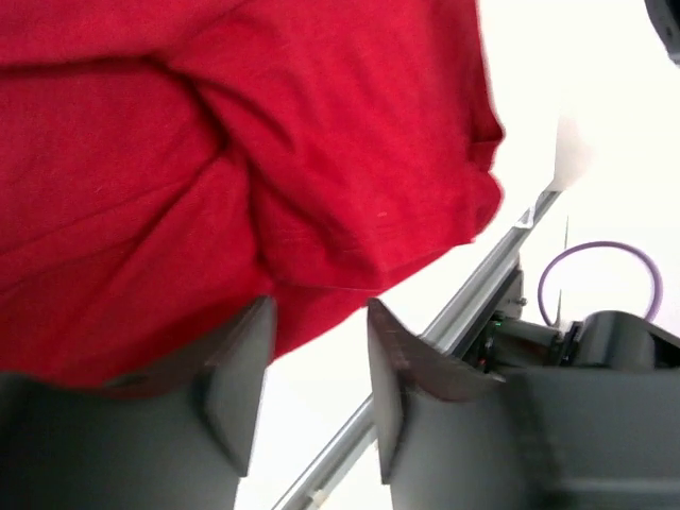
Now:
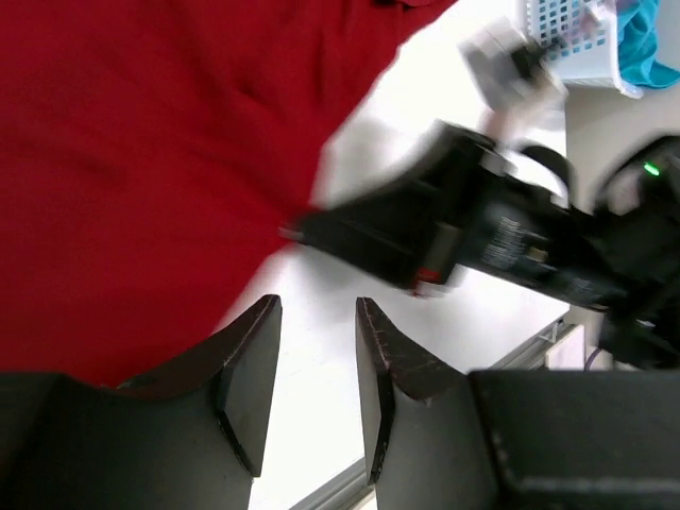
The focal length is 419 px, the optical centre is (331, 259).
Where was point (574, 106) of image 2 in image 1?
out of view
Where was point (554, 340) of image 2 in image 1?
[530, 224]
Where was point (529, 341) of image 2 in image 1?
[499, 244]
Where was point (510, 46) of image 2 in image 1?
out of view
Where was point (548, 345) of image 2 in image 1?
[522, 234]
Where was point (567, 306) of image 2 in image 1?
[551, 173]
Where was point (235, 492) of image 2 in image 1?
on the gripper
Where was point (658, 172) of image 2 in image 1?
out of view
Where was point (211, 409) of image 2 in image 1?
on the gripper
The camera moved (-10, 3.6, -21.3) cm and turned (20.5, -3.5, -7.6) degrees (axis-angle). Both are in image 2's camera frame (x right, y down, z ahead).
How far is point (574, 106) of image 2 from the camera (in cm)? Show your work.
Match in image 1: out of view, so can't triangulate
Estimated depth ≈ 71.3 cm
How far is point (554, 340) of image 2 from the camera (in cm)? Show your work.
Match in image 1: (530, 224)
Lens distortion: small
Without the rotation = (530, 224) rotated by (-20.5, 3.5, 7.6) degrees = (566, 409)
Shift in y = 409 - 340 = 69 px
Pixels from centre = 409 - 259 = 150 px
Depth = (focal length · move down - pixels from centre · move ahead) / shift = (419 · 3.6 - 150 · (-21.3)) / 69 = (1508.4 - (-3195)) / 69 = 4703.4 / 69 = 68.2 cm
